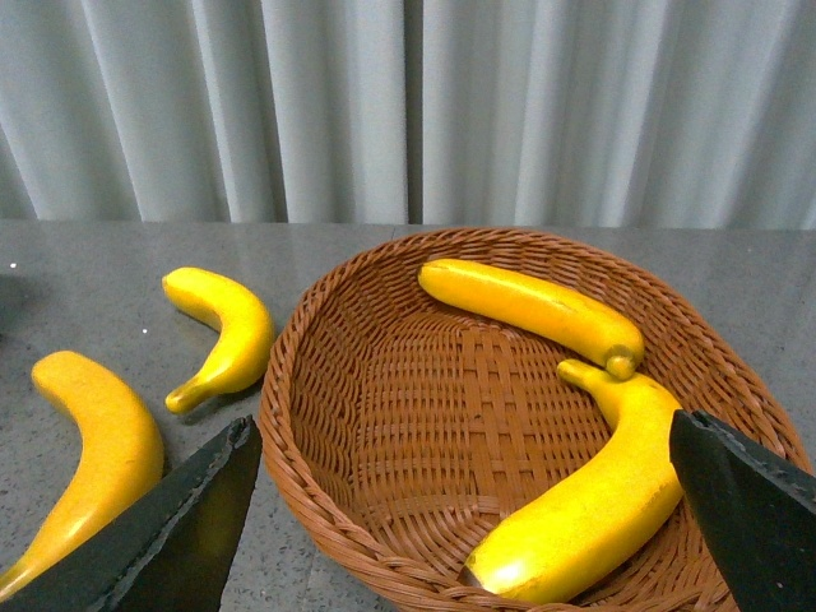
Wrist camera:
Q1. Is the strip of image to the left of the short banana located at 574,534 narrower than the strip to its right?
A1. No

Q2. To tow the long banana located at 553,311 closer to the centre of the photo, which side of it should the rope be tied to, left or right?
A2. Left

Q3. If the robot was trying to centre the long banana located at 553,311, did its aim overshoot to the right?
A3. No

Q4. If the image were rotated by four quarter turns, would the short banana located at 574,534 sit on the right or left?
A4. Right

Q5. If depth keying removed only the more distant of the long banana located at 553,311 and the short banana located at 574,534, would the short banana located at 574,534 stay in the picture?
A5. Yes

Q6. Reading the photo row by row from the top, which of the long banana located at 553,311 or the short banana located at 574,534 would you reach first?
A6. The long banana

